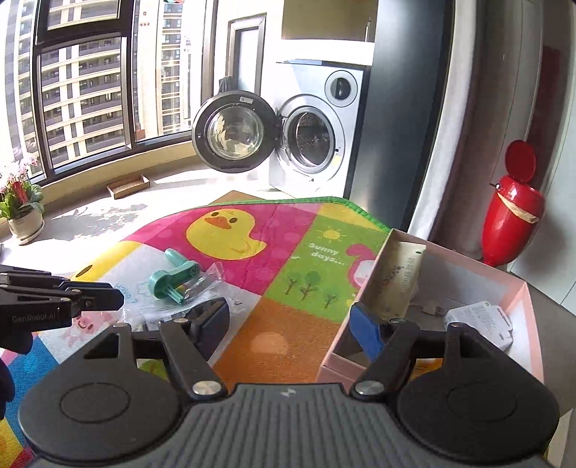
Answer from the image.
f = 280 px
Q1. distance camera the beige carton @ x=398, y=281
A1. 270 mm

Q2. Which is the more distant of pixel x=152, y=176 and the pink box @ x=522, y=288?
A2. Pixel x=152, y=176

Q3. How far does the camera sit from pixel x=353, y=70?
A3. 1097 mm

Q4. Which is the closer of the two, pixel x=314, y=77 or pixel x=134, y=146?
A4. Pixel x=314, y=77

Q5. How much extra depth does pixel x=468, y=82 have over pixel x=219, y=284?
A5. 459 mm

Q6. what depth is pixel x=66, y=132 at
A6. 1495 mm

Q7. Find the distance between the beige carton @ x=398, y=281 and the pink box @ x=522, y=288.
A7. 179 mm

